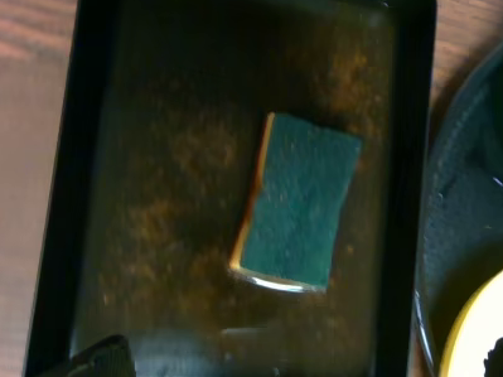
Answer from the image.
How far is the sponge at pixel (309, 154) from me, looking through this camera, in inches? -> 8.8 inches.
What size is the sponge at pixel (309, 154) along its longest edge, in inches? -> 3.6 inches.
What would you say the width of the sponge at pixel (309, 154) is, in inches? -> 1.9 inches.
